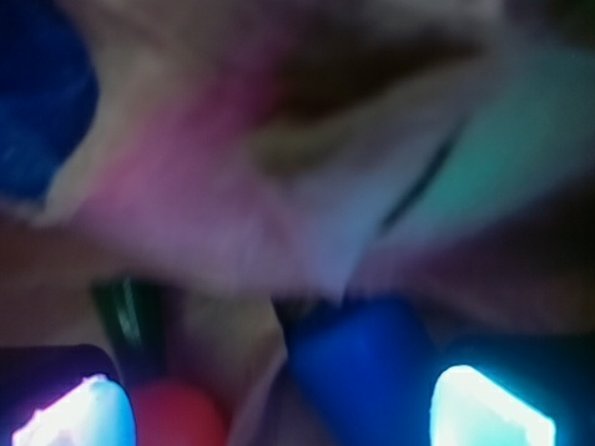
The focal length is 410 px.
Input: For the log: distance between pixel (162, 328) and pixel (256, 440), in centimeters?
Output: About 4.0 centimeters apart.
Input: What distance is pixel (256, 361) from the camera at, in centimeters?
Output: Approximately 11.2 centimeters.
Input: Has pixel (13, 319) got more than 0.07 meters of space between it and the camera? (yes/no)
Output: yes
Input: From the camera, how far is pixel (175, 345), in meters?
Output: Looks like 0.112 meters.
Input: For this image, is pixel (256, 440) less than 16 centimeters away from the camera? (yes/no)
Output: yes
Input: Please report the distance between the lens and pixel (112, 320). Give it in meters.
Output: Close to 0.110 meters.
